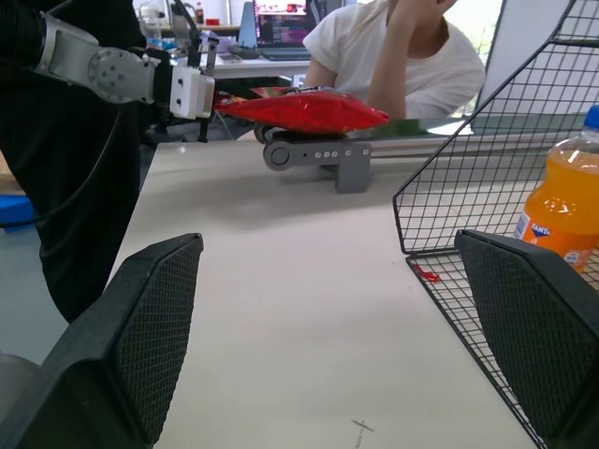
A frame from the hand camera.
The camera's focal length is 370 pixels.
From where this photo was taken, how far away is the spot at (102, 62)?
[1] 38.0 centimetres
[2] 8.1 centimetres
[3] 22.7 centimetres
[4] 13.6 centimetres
1
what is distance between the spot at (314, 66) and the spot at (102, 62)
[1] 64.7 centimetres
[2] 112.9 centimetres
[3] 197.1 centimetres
1
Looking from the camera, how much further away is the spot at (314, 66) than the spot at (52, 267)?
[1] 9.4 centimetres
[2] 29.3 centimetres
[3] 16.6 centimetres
3
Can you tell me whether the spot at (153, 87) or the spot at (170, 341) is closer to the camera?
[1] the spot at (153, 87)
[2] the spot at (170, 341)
2
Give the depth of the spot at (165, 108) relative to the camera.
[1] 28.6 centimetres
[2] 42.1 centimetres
2
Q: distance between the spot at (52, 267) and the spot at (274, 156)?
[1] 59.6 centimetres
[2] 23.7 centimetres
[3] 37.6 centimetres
1
